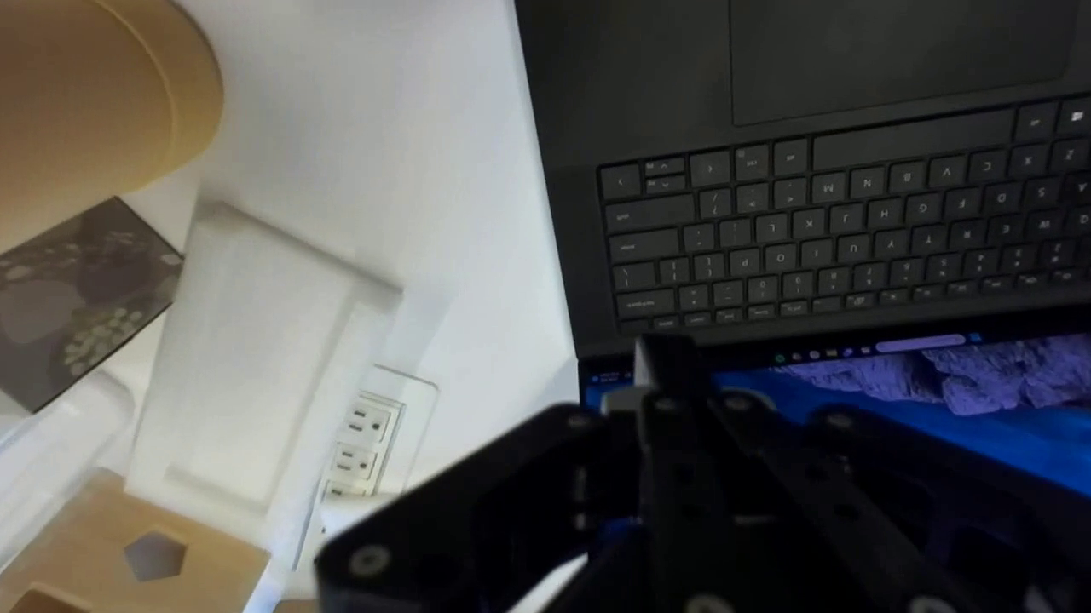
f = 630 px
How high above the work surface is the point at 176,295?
15 mm

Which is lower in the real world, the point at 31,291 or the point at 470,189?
The point at 470,189

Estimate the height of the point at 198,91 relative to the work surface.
20 mm

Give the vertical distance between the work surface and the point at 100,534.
41 mm

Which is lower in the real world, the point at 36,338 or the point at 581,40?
The point at 581,40

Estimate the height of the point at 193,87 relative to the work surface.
22 mm

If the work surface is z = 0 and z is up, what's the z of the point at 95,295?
60 mm

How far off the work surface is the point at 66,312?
78 mm

